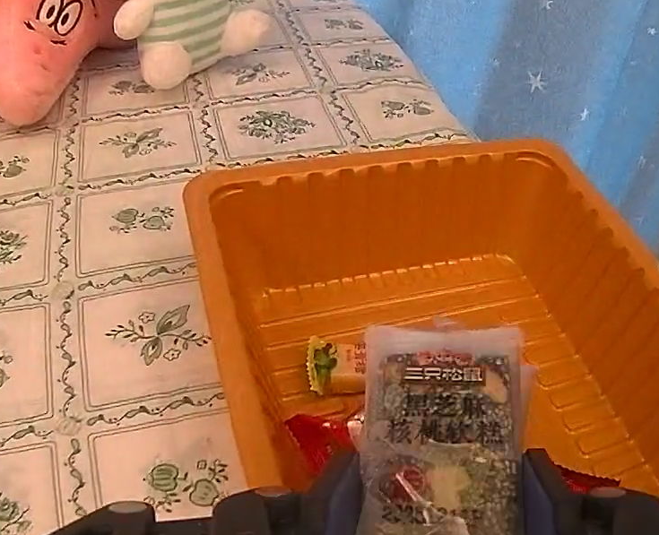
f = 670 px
Q1. Is the surface at 646,37 further away from the camera than the surface at 177,463?
A1. yes

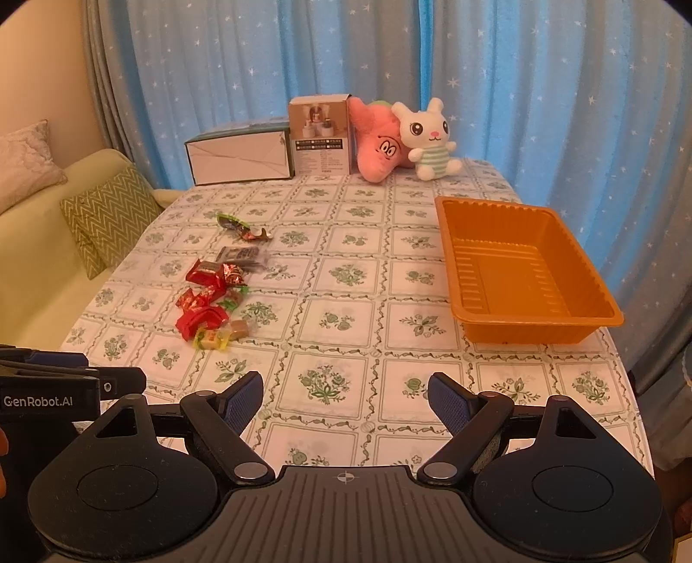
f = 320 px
Q2. Is the surface at 216,349 further away from the camera than the surface at 161,545?
A2. yes

